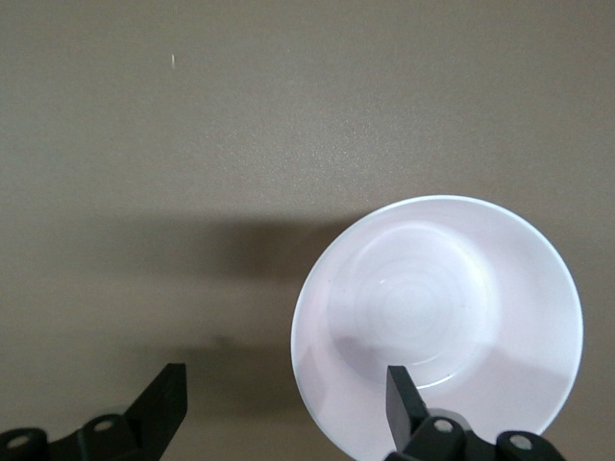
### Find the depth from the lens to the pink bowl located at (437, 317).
The depth is 19.5 cm.

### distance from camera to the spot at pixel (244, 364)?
Roughly 20.0 cm.

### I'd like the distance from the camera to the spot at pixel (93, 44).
Its depth is about 17.8 cm.

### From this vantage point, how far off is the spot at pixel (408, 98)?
The depth is 18.3 cm.

